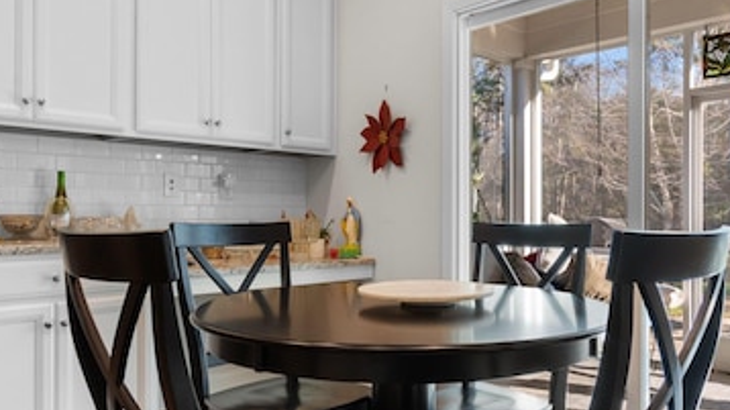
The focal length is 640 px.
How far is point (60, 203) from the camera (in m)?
2.904
